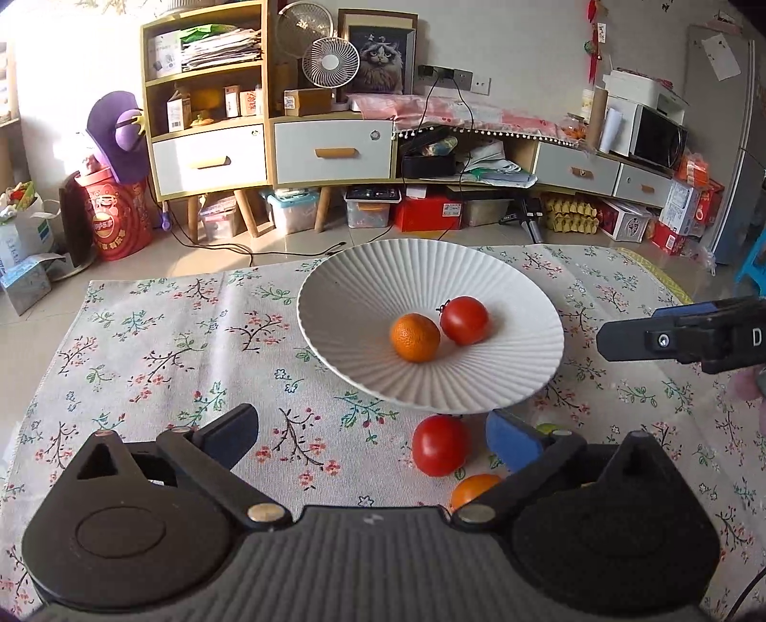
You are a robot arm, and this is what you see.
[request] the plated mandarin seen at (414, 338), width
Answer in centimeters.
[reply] 4 cm.
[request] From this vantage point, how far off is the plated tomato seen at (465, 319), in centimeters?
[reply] 27 cm.
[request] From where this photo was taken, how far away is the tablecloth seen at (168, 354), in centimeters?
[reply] 26 cm.
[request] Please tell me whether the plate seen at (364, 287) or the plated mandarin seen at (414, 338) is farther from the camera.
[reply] The plate.
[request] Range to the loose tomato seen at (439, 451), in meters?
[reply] 0.19 m.
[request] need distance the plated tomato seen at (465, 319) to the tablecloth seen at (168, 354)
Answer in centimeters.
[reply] 24 cm.
